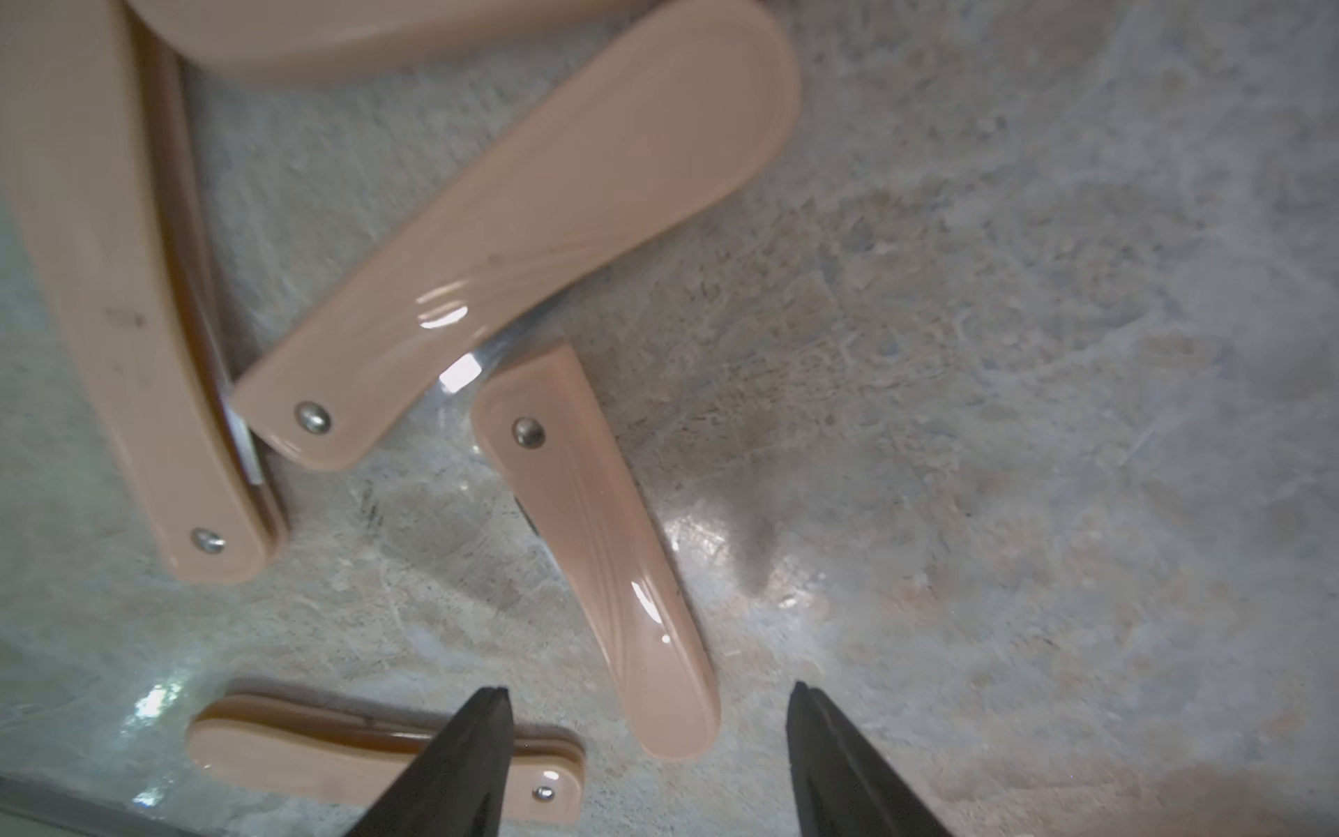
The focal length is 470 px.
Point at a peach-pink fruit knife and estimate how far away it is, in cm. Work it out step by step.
Location: (602, 550)
Edge pixels: (566, 578), (660, 533)
Apparent size = √((660 − 566)² + (578 − 533)²) = 104 px
Real size ≈ 2.1 cm
Distance = focal length × real size ÷ apparent size = 470 × 2.1 ÷ 104 = 9.5 cm
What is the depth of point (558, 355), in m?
0.078
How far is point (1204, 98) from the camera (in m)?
0.067
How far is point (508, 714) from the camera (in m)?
0.093
